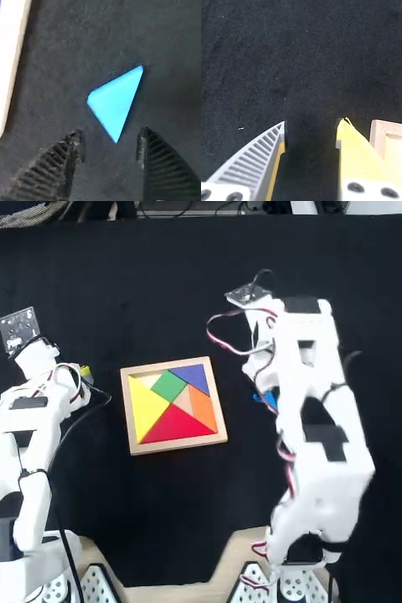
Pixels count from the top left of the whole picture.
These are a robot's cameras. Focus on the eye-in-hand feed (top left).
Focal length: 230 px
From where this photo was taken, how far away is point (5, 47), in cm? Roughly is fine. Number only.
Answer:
13
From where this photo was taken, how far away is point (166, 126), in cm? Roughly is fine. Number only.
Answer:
15
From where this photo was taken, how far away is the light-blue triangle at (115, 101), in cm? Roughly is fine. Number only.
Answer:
14
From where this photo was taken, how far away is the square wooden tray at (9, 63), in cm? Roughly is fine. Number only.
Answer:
13
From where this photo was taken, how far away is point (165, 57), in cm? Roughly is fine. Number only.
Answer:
13
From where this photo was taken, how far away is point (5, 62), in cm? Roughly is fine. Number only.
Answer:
13
